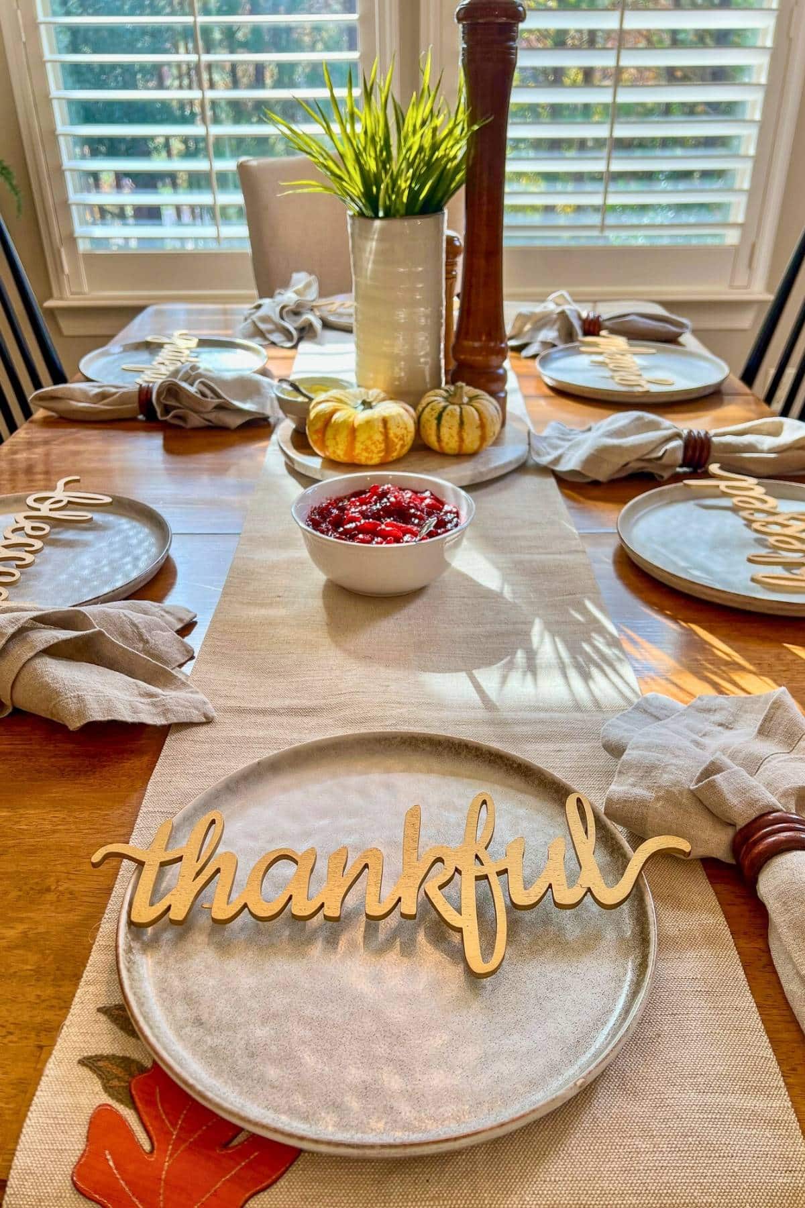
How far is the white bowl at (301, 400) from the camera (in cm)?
121.7
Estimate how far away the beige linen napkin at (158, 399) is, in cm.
130.8
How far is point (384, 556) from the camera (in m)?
0.842
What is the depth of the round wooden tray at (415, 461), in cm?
114.6
